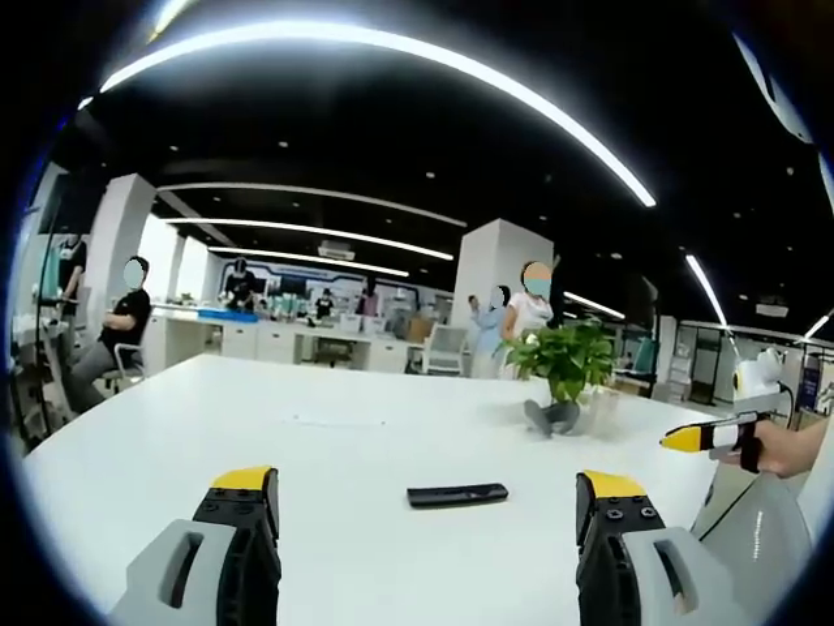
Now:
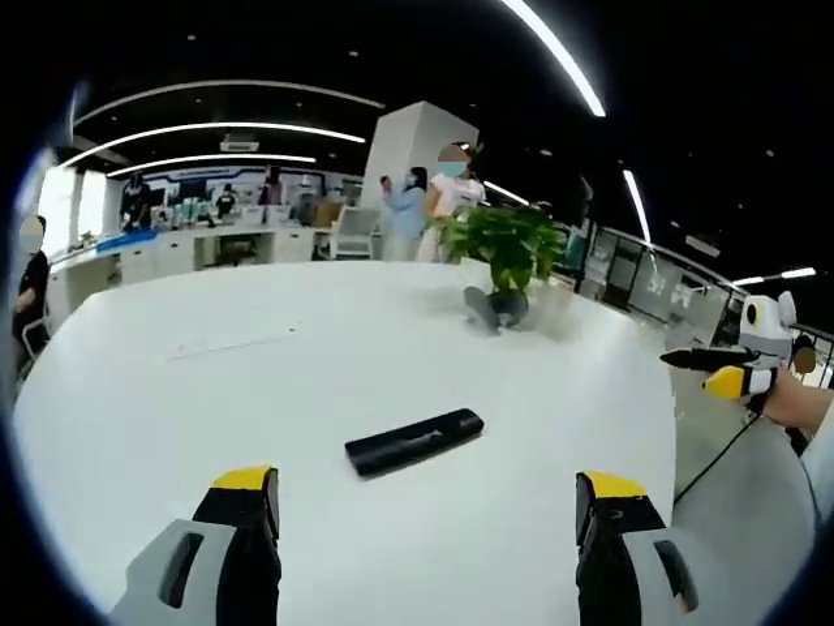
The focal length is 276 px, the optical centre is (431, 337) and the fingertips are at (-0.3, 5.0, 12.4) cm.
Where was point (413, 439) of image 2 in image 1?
[455, 494]
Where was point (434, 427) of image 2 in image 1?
[472, 490]
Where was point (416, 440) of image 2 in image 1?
[457, 495]
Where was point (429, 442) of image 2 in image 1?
[466, 498]
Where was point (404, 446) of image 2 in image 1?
[448, 497]
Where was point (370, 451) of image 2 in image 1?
[423, 496]
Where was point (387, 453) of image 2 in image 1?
[435, 499]
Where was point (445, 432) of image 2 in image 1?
[478, 494]
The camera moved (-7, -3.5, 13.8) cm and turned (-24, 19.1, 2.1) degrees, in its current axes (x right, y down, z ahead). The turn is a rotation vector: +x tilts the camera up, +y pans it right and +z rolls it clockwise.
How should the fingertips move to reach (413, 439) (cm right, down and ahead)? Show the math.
In image 1: (455, 494)
Lens distortion: too large to triangulate
Depth by eye: about 24.9 cm
Right of the camera: about -1.7 cm
Down from the camera: about 9.7 cm
Offset = (right, down, depth) - fingertips = (-1.7, 9.7, 24.9) - (-0.3, 5.0, 12.4) = (-1.4, 4.7, 12.5) cm
Would the fingertips close on that exact spot? no
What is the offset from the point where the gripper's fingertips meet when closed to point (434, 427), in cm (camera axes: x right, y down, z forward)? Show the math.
In image 1: (472, 490)
Lens distortion: too large to triangulate
Depth by eye: about 27.0 cm
Right of the camera: about 0.3 cm
Down from the camera: about 9.1 cm
Offset = (right, down, depth) - fingertips = (0.3, 9.1, 27.0) - (-0.3, 5.0, 12.4) = (0.6, 4.1, 14.6) cm
Would the fingertips close on that exact spot? no
